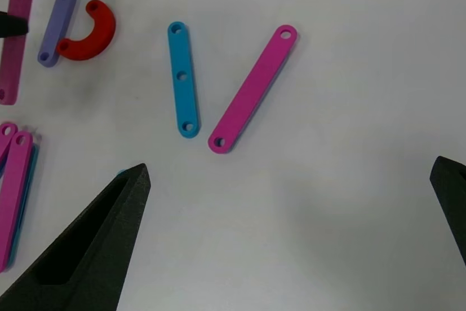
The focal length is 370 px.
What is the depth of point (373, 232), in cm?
28.0
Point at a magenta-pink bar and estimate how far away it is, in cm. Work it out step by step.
Position in the image: (268, 65)
Endpoints: (214, 152), (292, 27)
Span in pixels = √((292 − 214)² + (152 − 27)²) = 147 px
True span ≈ 13.0 cm
Depth = focal length × true span / span in pixels = 370 × 13.0 / 147 = 32.7 cm
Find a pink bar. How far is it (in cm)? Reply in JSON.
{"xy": [20, 147], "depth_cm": 33.2}
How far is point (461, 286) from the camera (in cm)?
26.2
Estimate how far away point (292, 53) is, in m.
0.328
